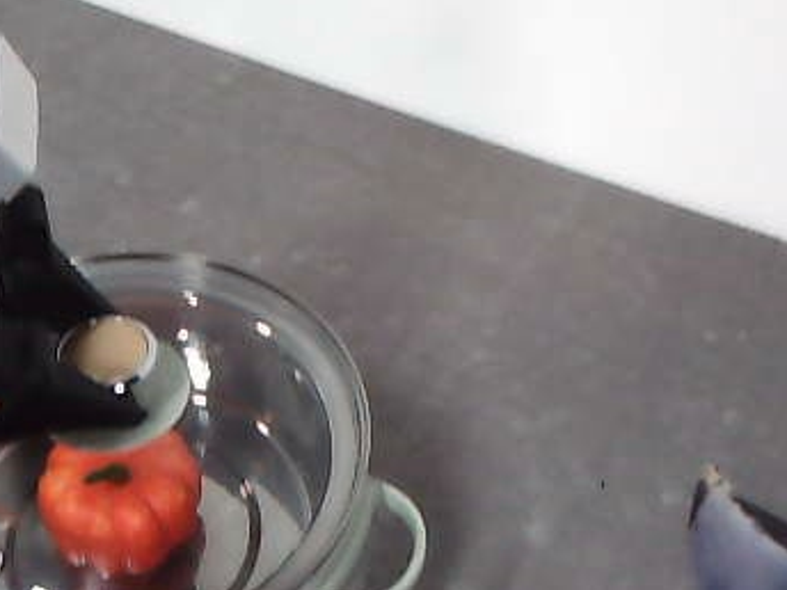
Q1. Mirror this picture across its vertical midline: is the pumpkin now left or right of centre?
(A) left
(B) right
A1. B

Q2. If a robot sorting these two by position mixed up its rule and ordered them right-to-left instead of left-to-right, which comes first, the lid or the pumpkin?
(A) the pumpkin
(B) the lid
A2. B

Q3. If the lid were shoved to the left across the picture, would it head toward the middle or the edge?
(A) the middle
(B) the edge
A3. B

